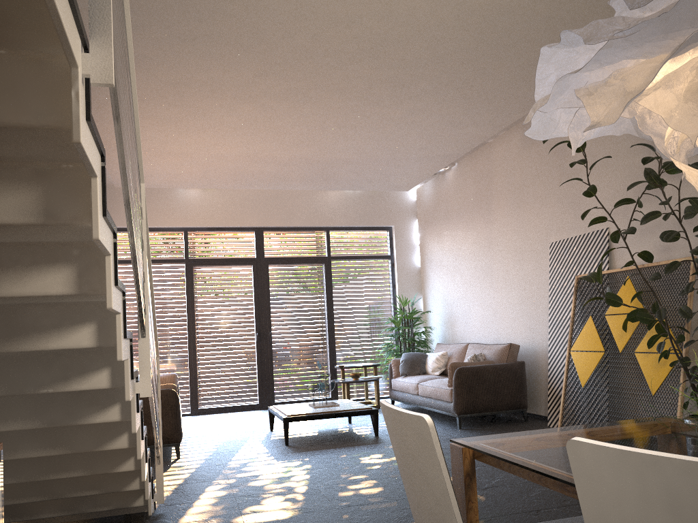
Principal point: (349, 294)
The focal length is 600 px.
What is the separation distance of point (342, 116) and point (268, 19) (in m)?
2.10

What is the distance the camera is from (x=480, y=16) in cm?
446

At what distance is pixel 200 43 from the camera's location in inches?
183

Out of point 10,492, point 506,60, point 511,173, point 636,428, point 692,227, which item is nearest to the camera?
point 636,428

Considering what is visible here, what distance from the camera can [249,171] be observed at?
828 centimetres

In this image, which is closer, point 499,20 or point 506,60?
point 499,20

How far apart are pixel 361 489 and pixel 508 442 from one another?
2.44 meters

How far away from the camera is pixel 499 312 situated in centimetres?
786

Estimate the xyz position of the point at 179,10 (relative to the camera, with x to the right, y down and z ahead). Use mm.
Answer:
(-1170, -1964, 4168)

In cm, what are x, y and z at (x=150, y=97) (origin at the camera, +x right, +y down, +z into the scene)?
(-184, -184, 561)

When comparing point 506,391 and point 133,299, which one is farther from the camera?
point 133,299

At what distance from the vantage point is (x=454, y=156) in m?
8.09

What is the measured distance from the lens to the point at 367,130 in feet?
22.5

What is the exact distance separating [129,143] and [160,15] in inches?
103

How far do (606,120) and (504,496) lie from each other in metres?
3.05

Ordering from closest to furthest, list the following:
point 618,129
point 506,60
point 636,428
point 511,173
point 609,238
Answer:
point 618,129 → point 636,428 → point 506,60 → point 609,238 → point 511,173

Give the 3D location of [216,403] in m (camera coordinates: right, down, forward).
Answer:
(-2.07, 1.70, 9.41)

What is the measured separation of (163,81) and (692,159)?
176 inches

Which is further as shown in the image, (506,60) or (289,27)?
(506,60)

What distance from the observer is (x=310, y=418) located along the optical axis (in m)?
6.36

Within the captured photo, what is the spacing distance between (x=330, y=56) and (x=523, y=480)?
3.66m

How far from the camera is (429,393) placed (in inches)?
291

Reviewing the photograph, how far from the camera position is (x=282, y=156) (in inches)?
303
